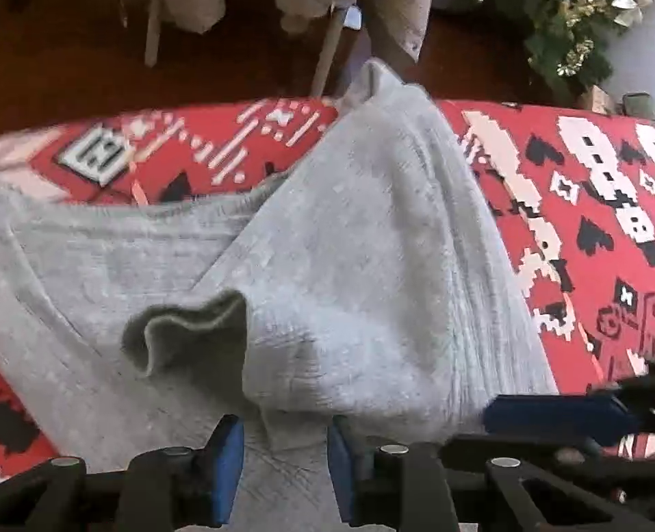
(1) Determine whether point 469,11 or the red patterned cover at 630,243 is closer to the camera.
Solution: the red patterned cover at 630,243
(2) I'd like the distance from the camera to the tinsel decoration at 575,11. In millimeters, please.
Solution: 1063 mm
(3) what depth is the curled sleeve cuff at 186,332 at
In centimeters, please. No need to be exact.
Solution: 17 cm
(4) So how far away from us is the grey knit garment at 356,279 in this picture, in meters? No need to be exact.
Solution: 0.22 m
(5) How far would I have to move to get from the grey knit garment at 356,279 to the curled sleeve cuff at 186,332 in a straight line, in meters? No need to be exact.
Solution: 0.08 m
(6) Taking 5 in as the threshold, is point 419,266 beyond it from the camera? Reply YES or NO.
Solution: YES
